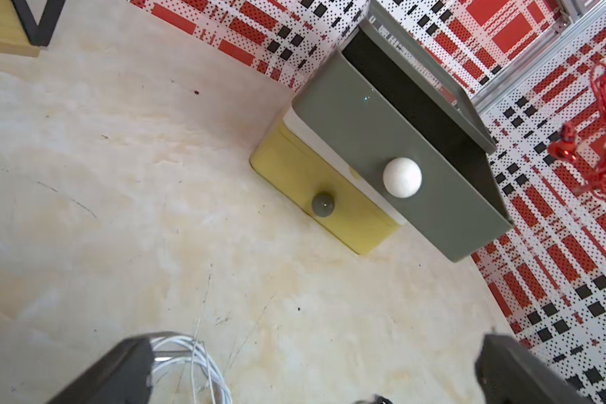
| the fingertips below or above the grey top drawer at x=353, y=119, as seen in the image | below |
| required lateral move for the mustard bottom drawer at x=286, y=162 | left |
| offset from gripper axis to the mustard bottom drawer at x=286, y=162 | left 3.4 cm, down 11.6 cm |
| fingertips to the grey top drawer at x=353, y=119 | 19.4 cm |
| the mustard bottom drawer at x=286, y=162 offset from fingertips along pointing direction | 31.8 cm |
